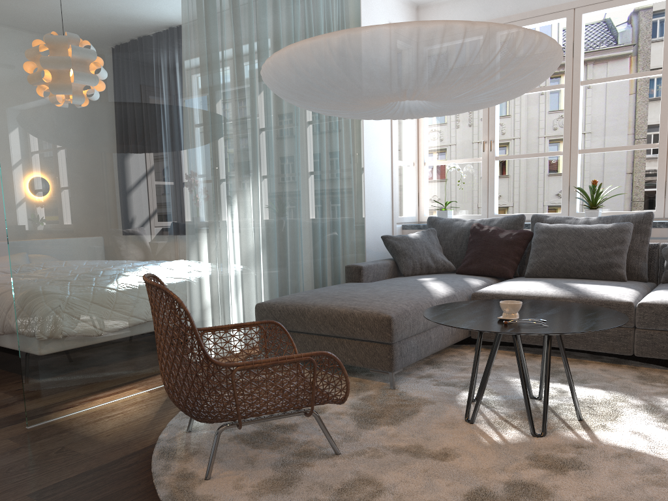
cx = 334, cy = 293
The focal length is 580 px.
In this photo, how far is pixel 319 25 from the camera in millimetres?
4167

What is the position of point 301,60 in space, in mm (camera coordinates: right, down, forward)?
(-137, -988, 2441)

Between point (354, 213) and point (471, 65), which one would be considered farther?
point (354, 213)

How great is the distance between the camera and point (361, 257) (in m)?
4.79

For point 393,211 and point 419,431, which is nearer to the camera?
point 419,431

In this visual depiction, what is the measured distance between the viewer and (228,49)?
11.4 ft

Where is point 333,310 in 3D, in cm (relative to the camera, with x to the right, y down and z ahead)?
(0, 9, 318)

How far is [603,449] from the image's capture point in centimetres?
219

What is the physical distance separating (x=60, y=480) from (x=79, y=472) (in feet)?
0.25

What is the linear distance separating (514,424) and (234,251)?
77.8 inches

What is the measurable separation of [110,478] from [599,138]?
60.5 m

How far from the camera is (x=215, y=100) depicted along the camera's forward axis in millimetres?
3411

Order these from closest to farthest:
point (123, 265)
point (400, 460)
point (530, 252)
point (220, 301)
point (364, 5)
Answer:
point (400, 460), point (123, 265), point (220, 301), point (530, 252), point (364, 5)

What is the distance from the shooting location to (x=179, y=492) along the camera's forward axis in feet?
6.40

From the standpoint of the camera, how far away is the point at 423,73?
238 centimetres

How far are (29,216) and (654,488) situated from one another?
106 inches

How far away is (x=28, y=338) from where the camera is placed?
2600 mm

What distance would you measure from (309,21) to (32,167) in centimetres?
233

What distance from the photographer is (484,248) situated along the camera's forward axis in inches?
171

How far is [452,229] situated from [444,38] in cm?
255

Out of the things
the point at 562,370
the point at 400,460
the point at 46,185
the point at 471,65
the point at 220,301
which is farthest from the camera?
the point at 220,301

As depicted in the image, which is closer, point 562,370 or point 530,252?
point 562,370

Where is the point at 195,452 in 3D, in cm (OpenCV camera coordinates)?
(-55, 63, 228)
